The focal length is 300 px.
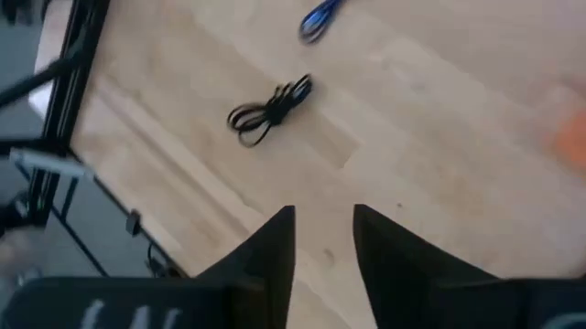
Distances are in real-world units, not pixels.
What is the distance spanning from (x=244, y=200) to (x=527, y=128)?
39.9cm

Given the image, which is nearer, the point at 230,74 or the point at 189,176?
the point at 230,74

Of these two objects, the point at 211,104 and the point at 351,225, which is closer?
the point at 351,225

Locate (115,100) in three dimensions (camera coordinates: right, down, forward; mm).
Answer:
(-368, -134, 607)

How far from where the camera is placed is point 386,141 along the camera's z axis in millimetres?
387

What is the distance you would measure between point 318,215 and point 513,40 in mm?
317

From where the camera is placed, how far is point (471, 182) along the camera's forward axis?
35.1cm

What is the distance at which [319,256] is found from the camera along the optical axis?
0.46 metres

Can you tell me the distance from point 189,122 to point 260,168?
0.16m

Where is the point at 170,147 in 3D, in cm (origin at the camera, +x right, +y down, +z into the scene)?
(-23.3, -3.4, 55.8)

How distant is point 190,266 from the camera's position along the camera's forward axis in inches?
23.04

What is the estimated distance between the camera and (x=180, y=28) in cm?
50.6

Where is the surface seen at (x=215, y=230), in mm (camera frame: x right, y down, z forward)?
(-143, 120, 541)

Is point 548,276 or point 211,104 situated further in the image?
point 211,104

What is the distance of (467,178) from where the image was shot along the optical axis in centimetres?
35.2

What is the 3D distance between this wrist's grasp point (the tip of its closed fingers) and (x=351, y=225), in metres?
0.33

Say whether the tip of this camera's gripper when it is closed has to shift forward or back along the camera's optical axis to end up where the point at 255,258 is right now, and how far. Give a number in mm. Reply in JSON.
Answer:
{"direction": "back", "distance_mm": 44}

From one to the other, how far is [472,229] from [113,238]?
0.73 m

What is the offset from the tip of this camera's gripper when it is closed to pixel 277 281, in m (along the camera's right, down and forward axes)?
(-0.014, 0.007, -0.044)

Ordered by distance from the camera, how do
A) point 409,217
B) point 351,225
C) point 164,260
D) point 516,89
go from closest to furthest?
point 516,89, point 409,217, point 351,225, point 164,260

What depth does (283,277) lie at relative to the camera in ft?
0.24

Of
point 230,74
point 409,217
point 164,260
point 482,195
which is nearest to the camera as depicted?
point 482,195

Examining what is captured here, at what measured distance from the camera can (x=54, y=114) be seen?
2.221 ft

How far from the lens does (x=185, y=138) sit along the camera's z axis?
1.768ft

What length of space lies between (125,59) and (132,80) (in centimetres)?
4.3

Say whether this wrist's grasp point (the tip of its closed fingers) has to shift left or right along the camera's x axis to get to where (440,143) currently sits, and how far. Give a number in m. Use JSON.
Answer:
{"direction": "right", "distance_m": 0.169}

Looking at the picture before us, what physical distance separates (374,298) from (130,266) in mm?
739
